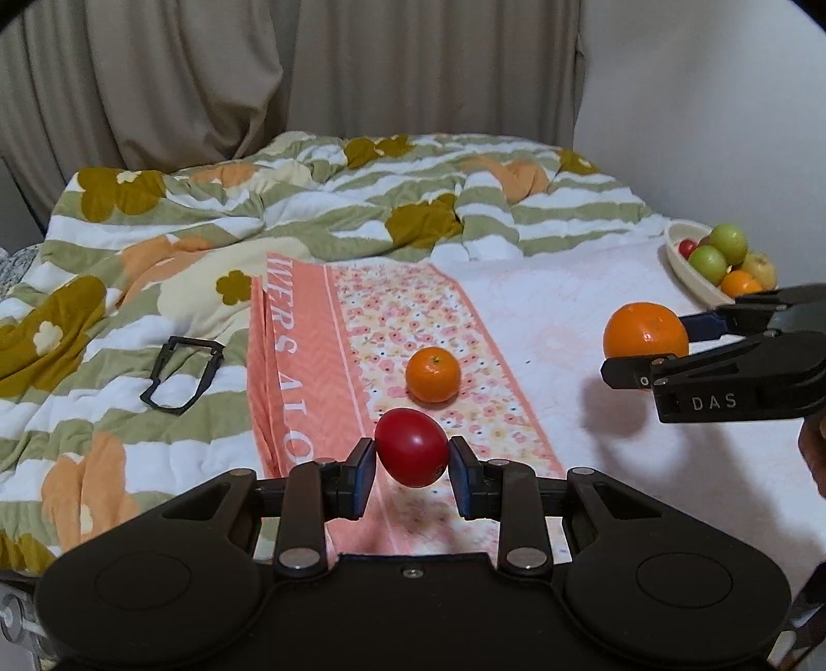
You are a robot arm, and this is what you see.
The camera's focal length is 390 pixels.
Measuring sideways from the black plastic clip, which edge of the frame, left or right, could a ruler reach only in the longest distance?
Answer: right
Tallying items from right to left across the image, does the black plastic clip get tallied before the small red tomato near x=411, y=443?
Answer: no
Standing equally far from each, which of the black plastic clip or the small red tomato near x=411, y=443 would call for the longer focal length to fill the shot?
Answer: the small red tomato
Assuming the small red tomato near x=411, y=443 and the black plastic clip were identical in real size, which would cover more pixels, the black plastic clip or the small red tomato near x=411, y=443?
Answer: the small red tomato
